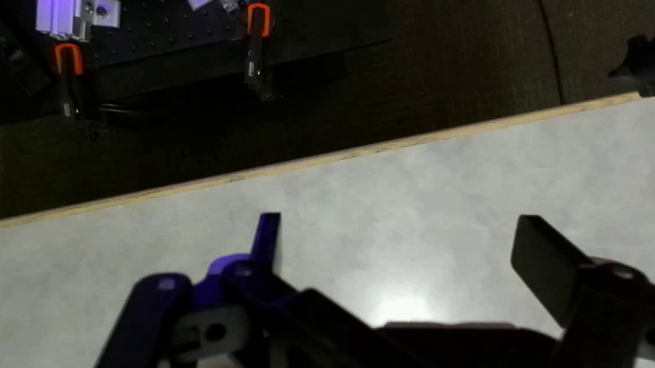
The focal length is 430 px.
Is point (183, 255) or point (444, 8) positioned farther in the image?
point (444, 8)

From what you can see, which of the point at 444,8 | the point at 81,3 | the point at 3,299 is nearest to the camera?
the point at 81,3

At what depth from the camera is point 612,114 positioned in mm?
552

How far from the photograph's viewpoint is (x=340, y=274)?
568mm

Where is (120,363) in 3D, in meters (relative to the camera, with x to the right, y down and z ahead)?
(-0.039, 0.034, 0.081)

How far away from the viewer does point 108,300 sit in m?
0.57

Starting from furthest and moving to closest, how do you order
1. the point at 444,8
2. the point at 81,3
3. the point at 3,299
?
the point at 444,8
the point at 3,299
the point at 81,3

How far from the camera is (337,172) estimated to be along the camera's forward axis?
554 mm

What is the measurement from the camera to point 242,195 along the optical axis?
55.6 centimetres

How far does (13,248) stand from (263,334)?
605mm

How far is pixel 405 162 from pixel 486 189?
0.11 meters

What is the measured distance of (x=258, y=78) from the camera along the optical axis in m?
0.53

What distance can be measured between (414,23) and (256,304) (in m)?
1.26

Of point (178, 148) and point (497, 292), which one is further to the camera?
point (178, 148)

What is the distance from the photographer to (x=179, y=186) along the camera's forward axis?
558 mm

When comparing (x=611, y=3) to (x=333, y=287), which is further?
(x=611, y=3)

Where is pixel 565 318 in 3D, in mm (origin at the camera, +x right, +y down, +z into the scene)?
(71, 40, 130)

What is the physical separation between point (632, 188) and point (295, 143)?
2.794 ft

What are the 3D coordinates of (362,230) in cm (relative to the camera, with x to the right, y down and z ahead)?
(4.6, 6.1, 56.2)

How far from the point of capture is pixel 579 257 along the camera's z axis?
128 mm

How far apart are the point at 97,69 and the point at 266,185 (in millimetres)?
265

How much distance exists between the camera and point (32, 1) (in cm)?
54.4

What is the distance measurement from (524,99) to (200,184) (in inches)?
40.58
